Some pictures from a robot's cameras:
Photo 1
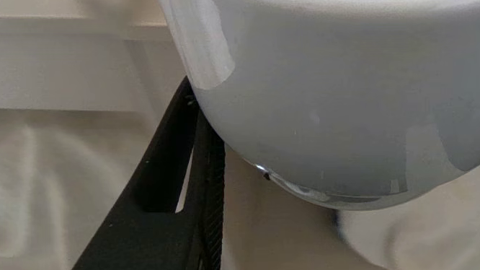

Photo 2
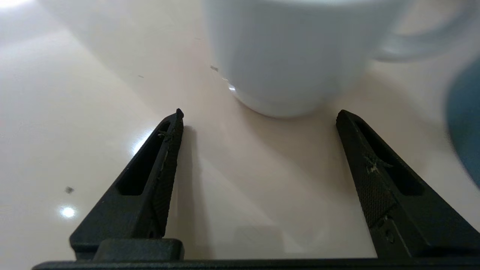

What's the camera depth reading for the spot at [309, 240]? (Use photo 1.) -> 72.5 cm.
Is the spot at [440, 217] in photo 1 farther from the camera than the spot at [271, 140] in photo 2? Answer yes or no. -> Yes.
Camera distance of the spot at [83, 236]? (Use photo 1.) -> 70.4 cm.
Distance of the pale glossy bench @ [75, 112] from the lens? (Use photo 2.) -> 12.9 cm.
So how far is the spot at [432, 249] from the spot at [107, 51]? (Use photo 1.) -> 50.2 cm.
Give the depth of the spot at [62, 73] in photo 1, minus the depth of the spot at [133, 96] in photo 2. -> 24.1 cm.
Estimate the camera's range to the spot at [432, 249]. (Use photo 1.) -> 62.4 cm.
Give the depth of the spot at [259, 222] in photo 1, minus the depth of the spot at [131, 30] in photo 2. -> 59.8 cm.
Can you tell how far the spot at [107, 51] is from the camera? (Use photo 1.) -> 34.3 cm.
